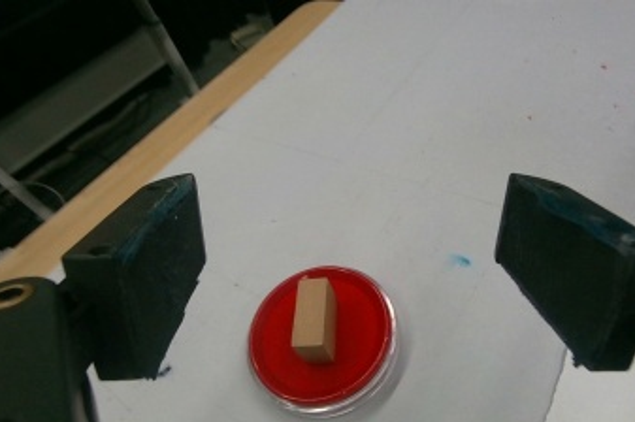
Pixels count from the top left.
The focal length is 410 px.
the small wooden block near 311,334 depth value ... 183 millimeters
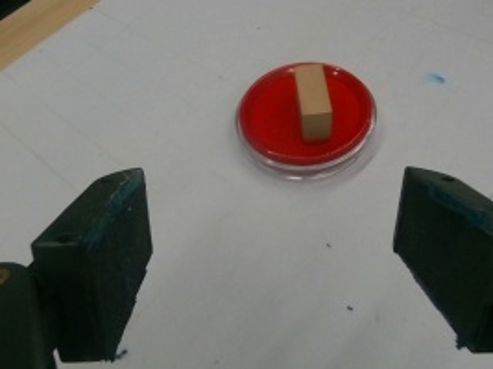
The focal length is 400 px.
the wooden block near 309,72 depth value ... 210 millimeters
